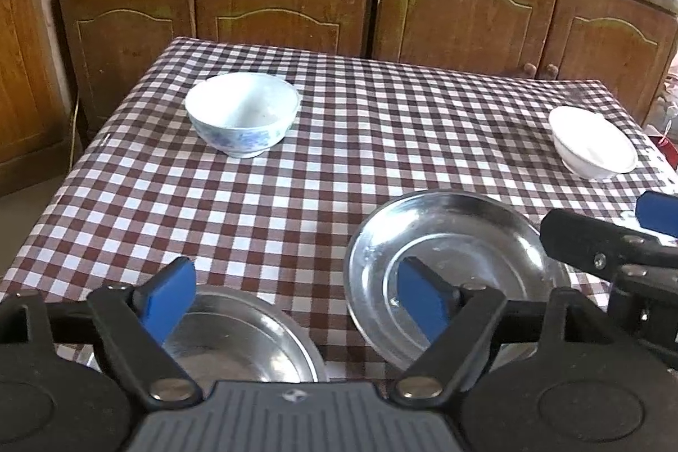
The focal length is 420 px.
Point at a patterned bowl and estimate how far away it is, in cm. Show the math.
Position in the image: (244, 112)
Edges: (192, 126), (301, 101)
Apparent size = √((301 − 192)² + (126 − 101)²) = 112 px
Actual size ≈ 12.5 cm
Distance = focal length × actual size / apparent size = 420 × 12.5 / 112 = 46.9 cm
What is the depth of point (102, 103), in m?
1.04
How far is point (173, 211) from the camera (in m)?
0.41
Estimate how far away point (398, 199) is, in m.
0.40
